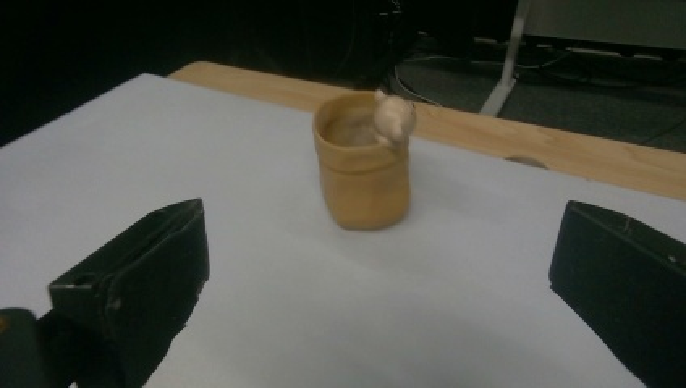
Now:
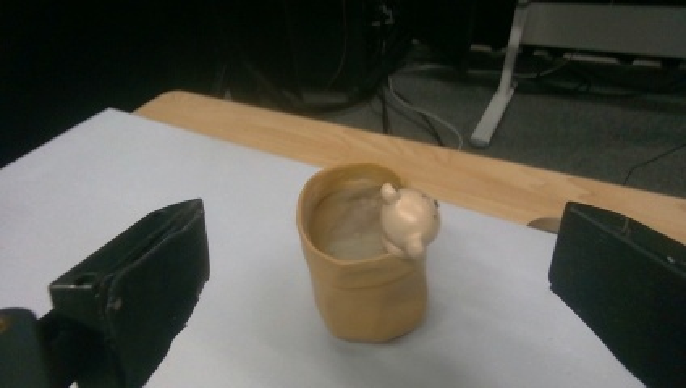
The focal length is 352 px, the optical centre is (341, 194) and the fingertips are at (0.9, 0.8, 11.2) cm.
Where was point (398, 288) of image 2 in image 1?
[387, 177]
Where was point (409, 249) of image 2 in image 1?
[393, 134]
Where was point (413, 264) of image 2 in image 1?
[397, 155]
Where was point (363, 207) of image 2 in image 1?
[362, 133]
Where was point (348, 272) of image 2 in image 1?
[349, 157]
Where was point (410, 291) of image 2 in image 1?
[395, 183]
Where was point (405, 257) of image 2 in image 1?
[391, 147]
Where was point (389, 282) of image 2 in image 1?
[379, 168]
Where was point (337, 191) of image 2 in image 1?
[343, 116]
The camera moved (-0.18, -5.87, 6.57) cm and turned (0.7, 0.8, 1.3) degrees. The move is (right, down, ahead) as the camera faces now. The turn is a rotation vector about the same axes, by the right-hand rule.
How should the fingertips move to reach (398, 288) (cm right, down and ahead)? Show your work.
In image 1: (387, 177)
Lens distortion: small
With the camera's turn undone = (387, 177) rotated by (-0.7, -0.8, -1.3) degrees = (382, 180)
Disparity in y = 180 − 288 = -108 px
Pixels from centre = 180 − 194 = -14 px
Depth = (focal length × move down − pixels from centre × move ahead) / disparity = (352 × (-5.87) − (-14) × 6.57) / (-108) = (-2066.24 − (-91.98)) / (-108) = -1974.26 / (-108) = 18.3 cm
Right of the camera = (x − centre x) × depth / focal length = (398 − 341) × 18.3 / 352 = 3.0 cm
Down from the camera = (y − centre y) × depth / focal length = (288 − 194) × 18.3 / 352 = 4.9 cm
From the fingertips = (right, down, depth) − fingertips = (3.0, 4.9, 18.3) − (0.9, 0.8, 11.2) = (2.1, 4.1, 7.1) cm
If I closed now, would that point be between the fingertips? no
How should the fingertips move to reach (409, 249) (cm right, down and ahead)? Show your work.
In image 1: (393, 134)
Lens distortion: small
With the camera's turn undone = (393, 134) rotated by (-0.7, -0.8, -1.3) degrees = (387, 137)
Disparity in y = 137 − 249 = -112 px
Pixels from centre = 137 − 194 = -57 px
Depth = (focal length × move down − pixels from centre × move ahead) / disparity = (352 × (-5.87) − (-57) × 6.57) / (-112) = (-2066.24 − (-374.49)) / (-112) = -1691.75 / (-112) = 15.1 cm
Right of the camera = (x − centre x) × depth / focal length = (409 − 341) × 15.1 / 352 = 2.9 cm
Down from the camera = (y − centre y) × depth / focal length = (249 − 194) × 15.1 / 352 = 2.4 cm
From the fingertips = (right, down, depth) − fingertips = (2.9, 2.4, 15.1) − (0.9, 0.8, 11.2) = (2.0, 1.6, 3.9) cm
If I closed now, would that point be between the fingertips? no
